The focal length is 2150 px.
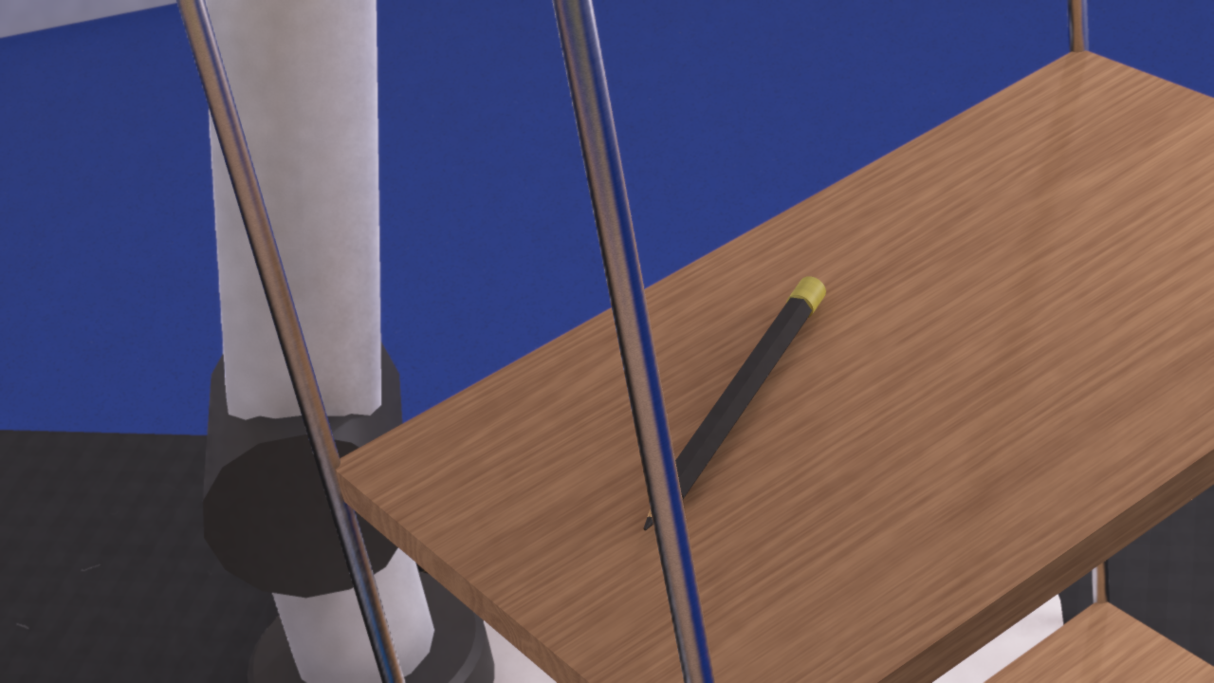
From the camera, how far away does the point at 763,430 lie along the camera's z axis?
724mm

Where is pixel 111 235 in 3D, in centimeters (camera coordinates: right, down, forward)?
(-72.6, -15.5, 314.6)

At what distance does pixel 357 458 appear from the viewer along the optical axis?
0.748m

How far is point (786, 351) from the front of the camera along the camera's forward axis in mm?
759

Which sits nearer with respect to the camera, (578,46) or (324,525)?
(578,46)

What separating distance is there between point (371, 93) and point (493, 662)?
1.124ft

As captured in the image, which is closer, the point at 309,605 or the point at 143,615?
the point at 309,605

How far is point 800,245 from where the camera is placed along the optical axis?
0.814 meters

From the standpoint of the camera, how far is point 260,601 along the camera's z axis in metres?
1.208

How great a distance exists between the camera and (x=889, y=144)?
9.848 ft

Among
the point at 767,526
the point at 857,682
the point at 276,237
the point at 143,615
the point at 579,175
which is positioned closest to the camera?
the point at 857,682

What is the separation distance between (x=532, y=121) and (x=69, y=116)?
31.87 inches

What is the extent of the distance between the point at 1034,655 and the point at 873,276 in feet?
1.108

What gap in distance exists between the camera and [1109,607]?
1.072 m

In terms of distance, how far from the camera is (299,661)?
3.557 feet

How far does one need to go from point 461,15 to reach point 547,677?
100.84 inches

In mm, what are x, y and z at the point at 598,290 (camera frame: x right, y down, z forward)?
(-11, -66, 2815)
